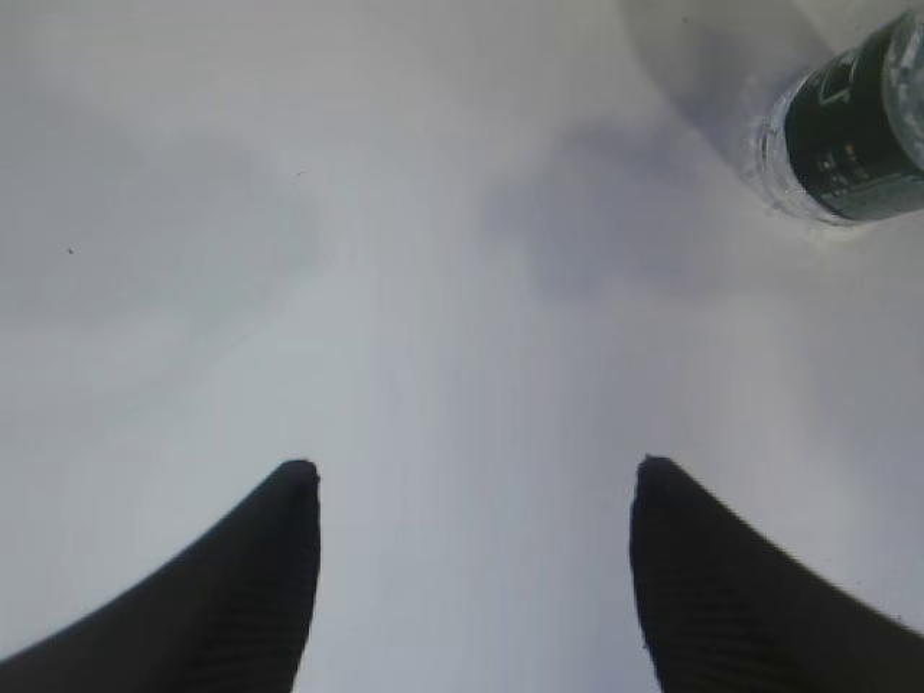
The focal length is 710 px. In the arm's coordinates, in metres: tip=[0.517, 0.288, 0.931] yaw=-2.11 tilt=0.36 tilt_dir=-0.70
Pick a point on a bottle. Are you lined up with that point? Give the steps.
Bottle: at (839, 145)
Going straight down, the gripper lands at: (446, 402)
Error right in the picture ≈ 0.118 m
Error up in the picture ≈ 0.087 m
Picture right, in the arm's axes = (cos(yaw), sin(yaw)) = (cos(-2.11), sin(-2.11)) = (-0.513, -0.858)
Picture up, in the arm's axes = (-sin(yaw), cos(yaw)) = (0.858, -0.513)
Move = error right * picture right + error up * picture up = 0.118 * (-0.513, -0.858) + 0.087 * (0.858, -0.513) = (0.014, -0.146) m
New position = tip + move = (0.517, 0.288) + (0.014, -0.146) = (0.531, 0.142) m
Distance to move = sqrt(0.014^2 + (-0.146)^2) = 0.147 m
Lined up (within 0.02 m)? 0.147 >= 0.02, so no
